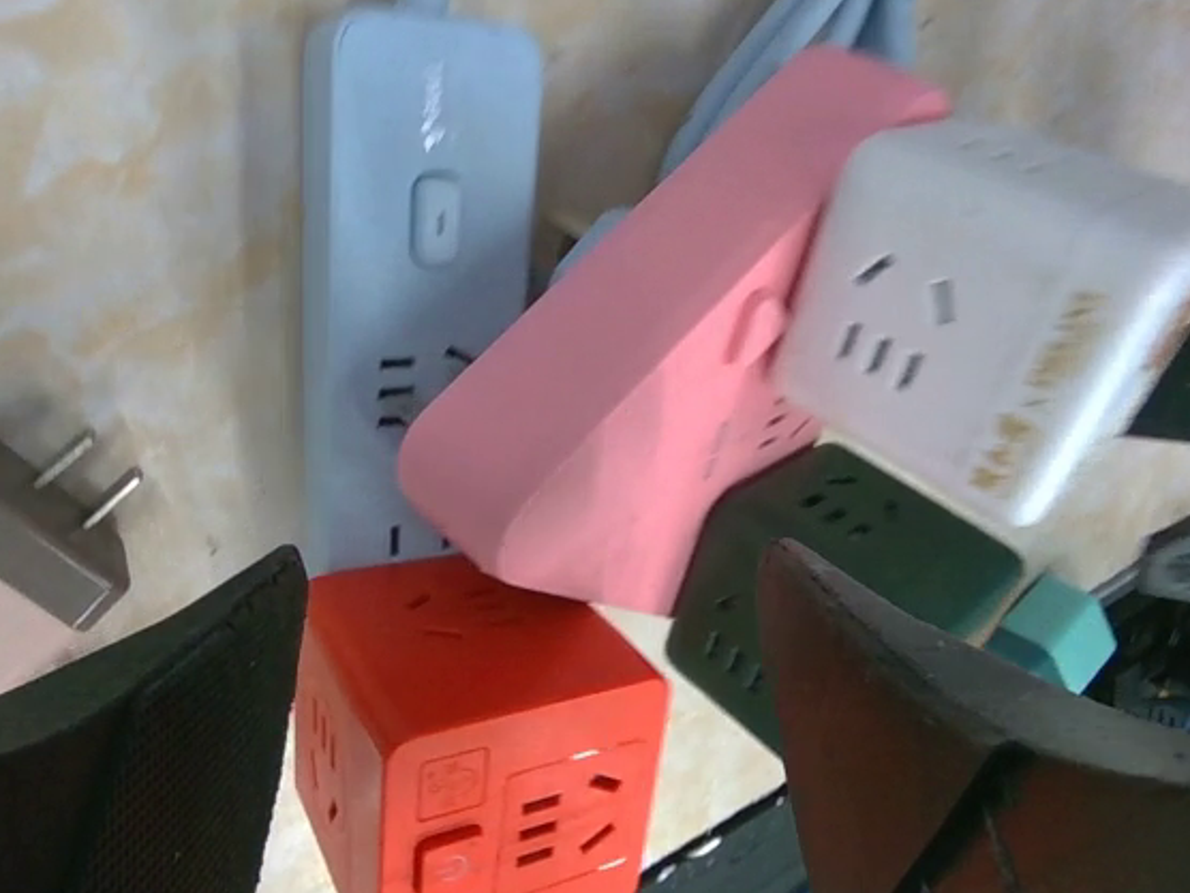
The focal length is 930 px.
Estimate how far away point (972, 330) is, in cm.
16.2
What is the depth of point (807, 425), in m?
0.232
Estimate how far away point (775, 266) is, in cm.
18.0
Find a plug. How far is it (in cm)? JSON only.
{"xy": [1011, 266], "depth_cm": 15.6}
